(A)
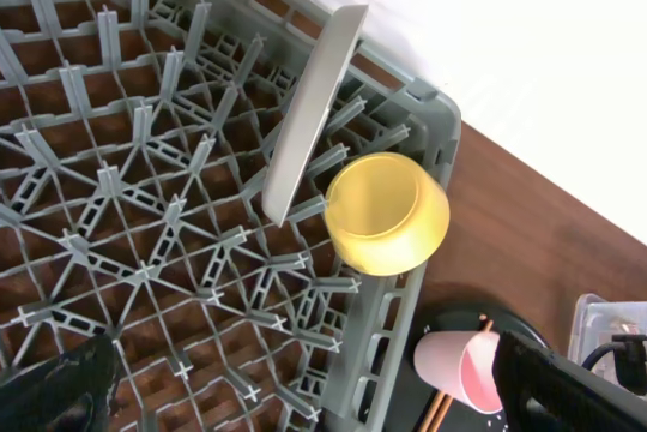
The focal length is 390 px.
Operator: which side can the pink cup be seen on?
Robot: right
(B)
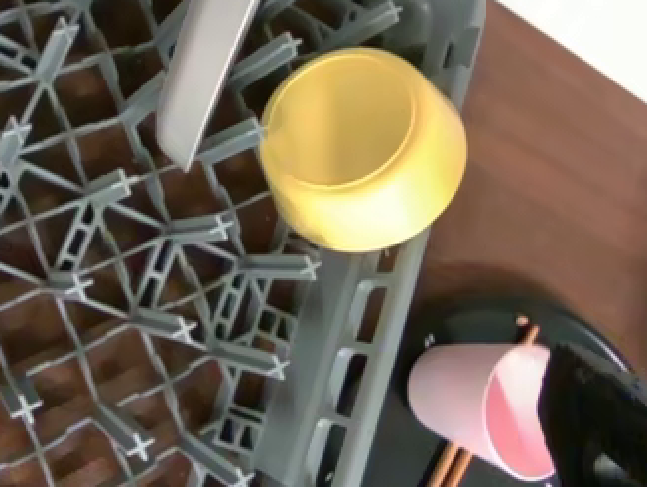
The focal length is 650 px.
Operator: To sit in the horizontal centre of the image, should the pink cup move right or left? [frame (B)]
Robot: left
